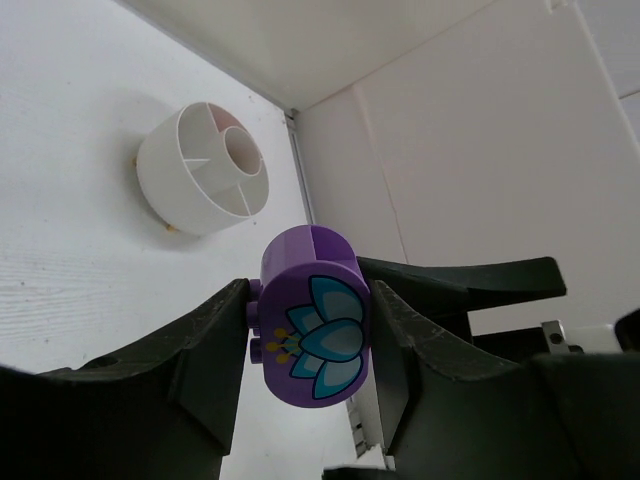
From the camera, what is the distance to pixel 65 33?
1.444 feet

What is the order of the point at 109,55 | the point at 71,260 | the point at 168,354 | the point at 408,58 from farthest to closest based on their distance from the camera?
the point at 408,58 → the point at 109,55 → the point at 71,260 → the point at 168,354

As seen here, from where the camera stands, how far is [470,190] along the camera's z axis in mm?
705

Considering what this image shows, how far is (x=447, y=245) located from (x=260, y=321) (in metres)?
0.635

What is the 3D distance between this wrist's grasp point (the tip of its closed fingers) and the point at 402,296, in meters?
0.062

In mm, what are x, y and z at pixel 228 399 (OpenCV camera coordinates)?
(-27, 43, 110)

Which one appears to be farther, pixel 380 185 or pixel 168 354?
pixel 380 185

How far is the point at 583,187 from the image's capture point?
0.616 metres

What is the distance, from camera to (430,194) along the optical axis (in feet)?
2.434

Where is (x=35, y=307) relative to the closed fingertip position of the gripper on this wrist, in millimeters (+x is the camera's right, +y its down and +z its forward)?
(-241, 37, 183)

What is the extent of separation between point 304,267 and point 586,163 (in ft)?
2.185

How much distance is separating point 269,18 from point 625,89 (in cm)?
107.4

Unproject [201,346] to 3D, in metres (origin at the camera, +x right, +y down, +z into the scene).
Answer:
(-0.027, 0.023, 0.087)

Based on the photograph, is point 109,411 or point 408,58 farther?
point 408,58

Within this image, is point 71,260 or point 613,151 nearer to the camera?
point 71,260

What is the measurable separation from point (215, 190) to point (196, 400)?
0.408 meters

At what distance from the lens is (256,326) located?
13.5 centimetres

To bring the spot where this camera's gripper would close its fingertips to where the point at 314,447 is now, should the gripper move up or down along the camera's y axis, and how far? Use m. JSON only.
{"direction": "down", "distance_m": 0.287}

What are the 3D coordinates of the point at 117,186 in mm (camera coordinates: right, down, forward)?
(-231, -66, 437)

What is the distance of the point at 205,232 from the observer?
0.478 m

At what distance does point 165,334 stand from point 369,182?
746 mm

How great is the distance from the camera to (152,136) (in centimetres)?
43.9

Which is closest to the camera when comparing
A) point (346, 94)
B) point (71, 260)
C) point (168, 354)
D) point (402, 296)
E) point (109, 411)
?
point (109, 411)

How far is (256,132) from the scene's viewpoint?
28.24 inches

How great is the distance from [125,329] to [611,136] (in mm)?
731

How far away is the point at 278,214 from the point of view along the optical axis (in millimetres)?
695

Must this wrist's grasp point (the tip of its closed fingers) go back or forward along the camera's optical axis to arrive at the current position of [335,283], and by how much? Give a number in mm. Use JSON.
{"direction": "back", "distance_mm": 21}
